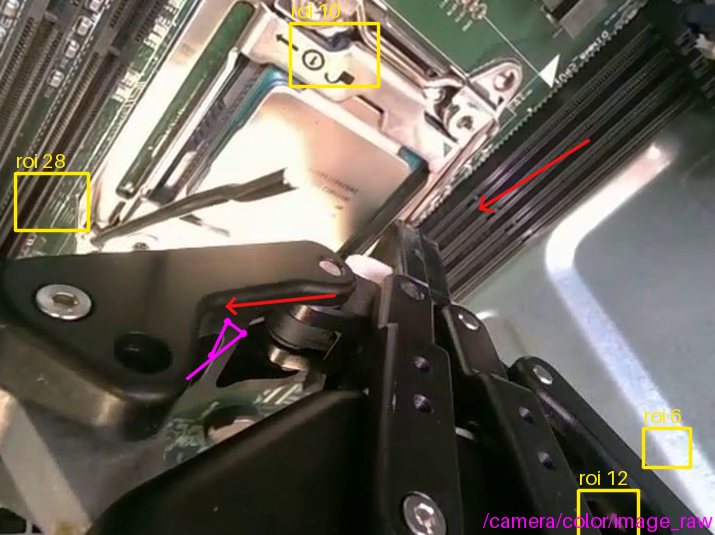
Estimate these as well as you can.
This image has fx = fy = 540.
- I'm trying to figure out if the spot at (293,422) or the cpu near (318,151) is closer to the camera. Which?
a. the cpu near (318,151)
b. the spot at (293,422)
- b
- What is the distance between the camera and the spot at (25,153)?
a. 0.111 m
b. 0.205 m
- a
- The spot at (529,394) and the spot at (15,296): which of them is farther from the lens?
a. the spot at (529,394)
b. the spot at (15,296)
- a
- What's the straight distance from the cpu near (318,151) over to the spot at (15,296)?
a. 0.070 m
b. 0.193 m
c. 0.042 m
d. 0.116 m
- a
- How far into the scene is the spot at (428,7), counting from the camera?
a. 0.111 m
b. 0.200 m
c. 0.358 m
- a
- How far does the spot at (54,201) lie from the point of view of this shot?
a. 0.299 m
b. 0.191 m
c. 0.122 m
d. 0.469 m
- c
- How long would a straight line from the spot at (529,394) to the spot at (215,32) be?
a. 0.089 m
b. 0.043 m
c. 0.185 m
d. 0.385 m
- a
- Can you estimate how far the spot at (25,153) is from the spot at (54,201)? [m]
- 0.013 m
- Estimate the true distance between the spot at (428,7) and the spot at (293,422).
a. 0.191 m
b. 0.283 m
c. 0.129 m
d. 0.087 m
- d
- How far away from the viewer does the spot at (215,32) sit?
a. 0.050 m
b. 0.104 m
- b
